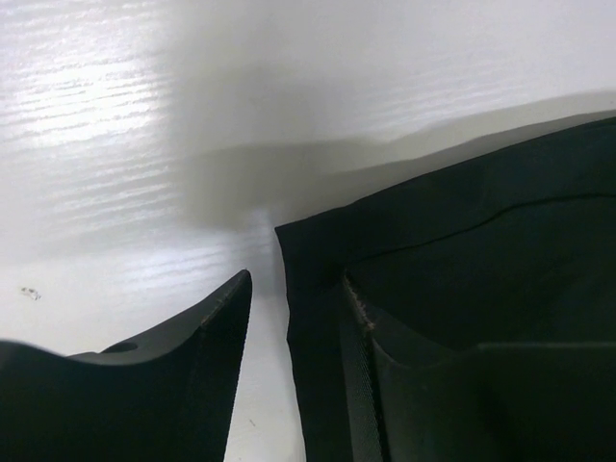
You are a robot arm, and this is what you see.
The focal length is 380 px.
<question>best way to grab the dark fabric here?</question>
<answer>Pinch it gently at the exposed corner between the two fingertips, then lift slowly.</answer>
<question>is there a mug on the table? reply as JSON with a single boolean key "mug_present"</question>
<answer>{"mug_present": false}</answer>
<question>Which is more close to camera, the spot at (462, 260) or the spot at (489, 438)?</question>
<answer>The spot at (489, 438).</answer>
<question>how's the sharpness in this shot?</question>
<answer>A bit soft and blurry</answer>
